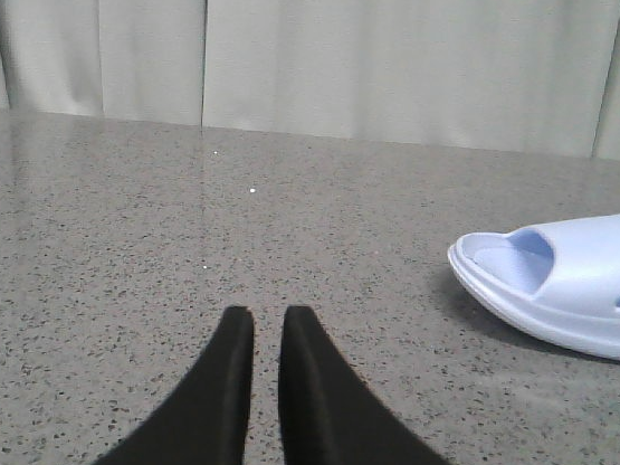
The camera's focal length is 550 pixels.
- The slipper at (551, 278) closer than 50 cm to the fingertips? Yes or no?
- yes
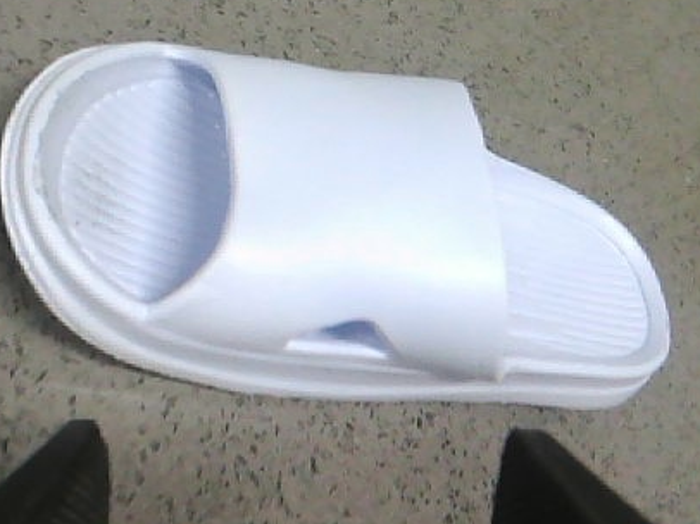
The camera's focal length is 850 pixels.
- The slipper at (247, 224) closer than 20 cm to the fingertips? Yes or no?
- yes
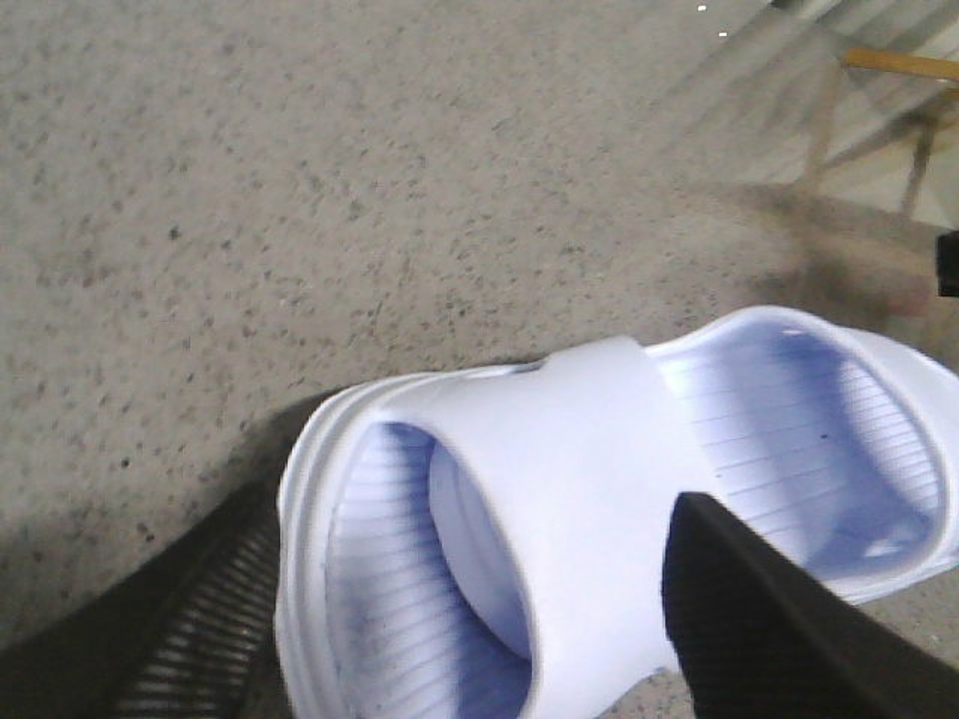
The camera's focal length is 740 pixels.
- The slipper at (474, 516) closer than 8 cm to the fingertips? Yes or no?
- yes
